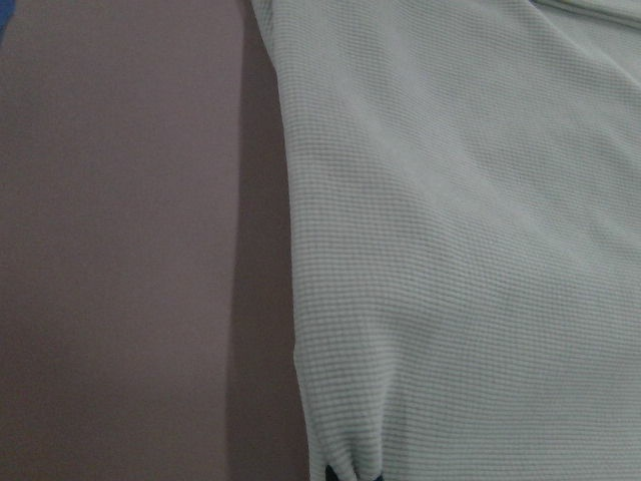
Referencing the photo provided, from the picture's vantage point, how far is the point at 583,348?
18.6 centimetres

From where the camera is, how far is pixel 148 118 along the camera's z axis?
175 mm

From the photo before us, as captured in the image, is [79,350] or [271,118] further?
[271,118]

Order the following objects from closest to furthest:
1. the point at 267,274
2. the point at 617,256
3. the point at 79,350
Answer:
the point at 79,350 → the point at 267,274 → the point at 617,256

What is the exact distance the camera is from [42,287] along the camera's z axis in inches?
6.00

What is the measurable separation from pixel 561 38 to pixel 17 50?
25.1 centimetres

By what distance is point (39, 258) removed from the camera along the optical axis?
154 mm

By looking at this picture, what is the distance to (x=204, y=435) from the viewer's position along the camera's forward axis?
15.6cm

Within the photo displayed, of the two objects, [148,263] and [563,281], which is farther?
[563,281]

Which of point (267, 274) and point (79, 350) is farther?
point (267, 274)

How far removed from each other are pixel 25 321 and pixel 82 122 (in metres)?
0.072

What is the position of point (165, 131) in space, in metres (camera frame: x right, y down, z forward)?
(-0.058, -0.042, 0.175)

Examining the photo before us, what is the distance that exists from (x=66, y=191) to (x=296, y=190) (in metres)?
0.080

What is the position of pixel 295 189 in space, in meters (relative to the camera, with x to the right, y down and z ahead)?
(-0.009, -0.019, 0.165)

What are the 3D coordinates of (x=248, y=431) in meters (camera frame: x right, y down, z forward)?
(-0.025, 0.065, 0.160)

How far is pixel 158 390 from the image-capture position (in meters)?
0.155

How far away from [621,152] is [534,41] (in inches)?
2.83

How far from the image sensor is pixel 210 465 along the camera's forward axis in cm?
15.4

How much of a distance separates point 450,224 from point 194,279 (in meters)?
0.097

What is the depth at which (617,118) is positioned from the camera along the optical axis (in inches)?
9.49

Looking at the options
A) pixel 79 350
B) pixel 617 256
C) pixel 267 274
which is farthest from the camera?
pixel 617 256

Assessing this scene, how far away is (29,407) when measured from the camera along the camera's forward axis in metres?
0.144

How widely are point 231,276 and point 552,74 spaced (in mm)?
190
